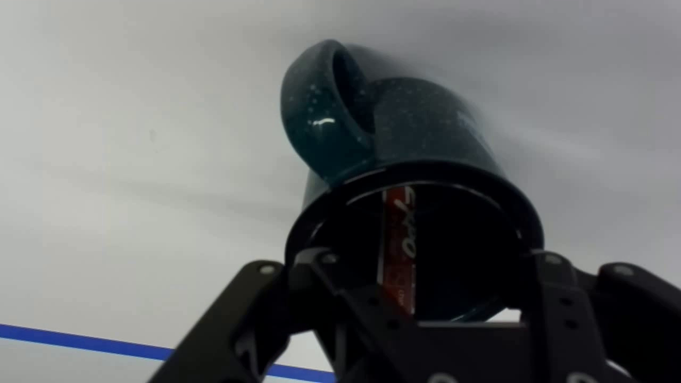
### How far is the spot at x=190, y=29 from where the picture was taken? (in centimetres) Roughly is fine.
Approximately 19 cm.

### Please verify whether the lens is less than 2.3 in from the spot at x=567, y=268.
No.

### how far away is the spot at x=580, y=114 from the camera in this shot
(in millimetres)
Approximately 211 mm.

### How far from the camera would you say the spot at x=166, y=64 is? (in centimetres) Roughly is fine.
Approximately 20 cm.

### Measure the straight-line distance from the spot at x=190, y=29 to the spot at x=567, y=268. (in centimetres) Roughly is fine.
Approximately 19 cm.

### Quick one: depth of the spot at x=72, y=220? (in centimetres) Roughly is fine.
Approximately 27 cm.

